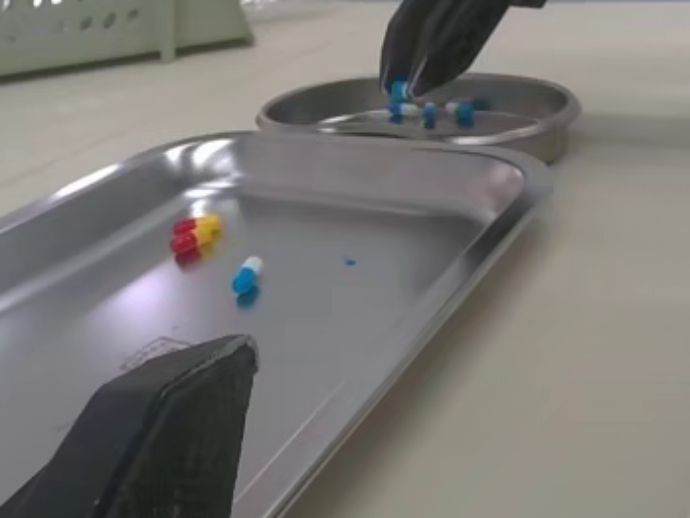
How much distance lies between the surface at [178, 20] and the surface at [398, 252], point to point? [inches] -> 18.4
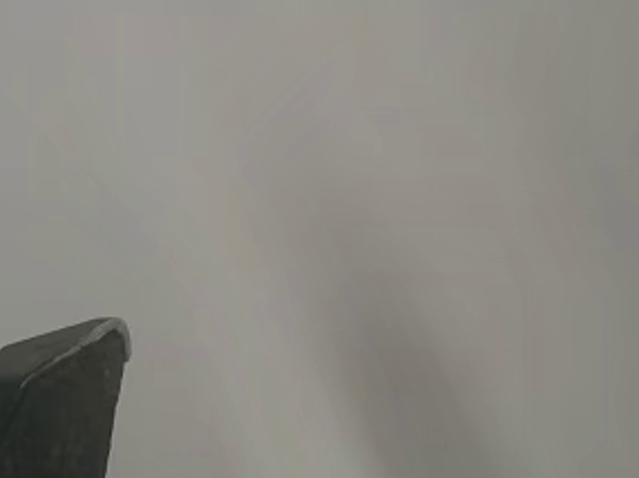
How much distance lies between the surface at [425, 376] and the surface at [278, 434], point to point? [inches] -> 1.3
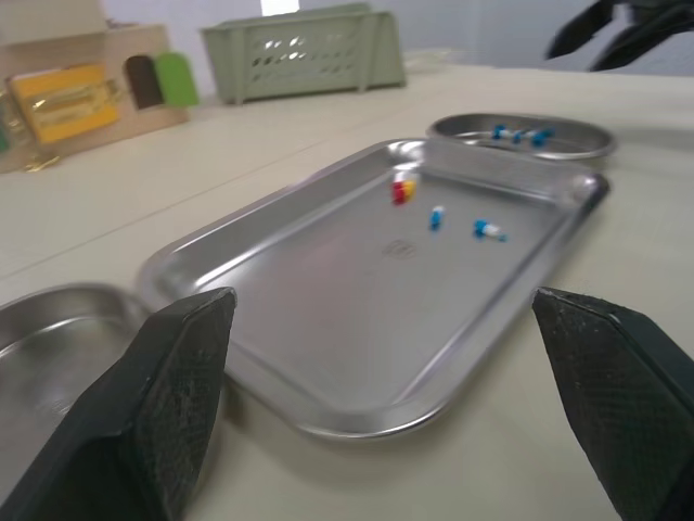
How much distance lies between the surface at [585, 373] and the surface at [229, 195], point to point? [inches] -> 14.0
